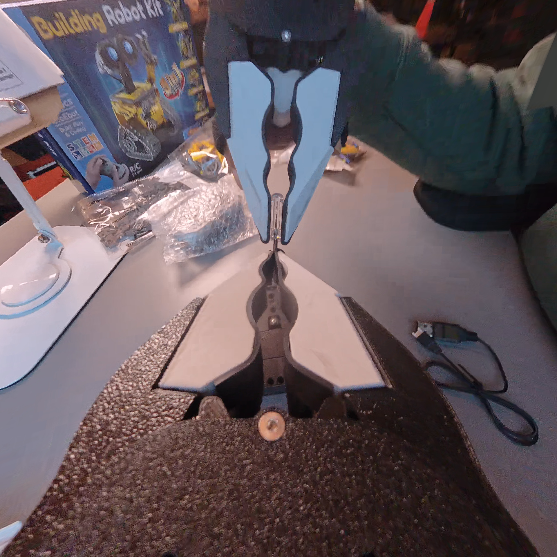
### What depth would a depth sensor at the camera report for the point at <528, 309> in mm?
227 mm

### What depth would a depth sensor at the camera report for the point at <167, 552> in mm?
37 mm

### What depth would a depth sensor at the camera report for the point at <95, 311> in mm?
268 mm

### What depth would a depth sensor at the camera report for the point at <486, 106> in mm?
229 mm

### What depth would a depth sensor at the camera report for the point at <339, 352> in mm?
74 mm

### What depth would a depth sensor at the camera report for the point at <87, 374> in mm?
222 mm

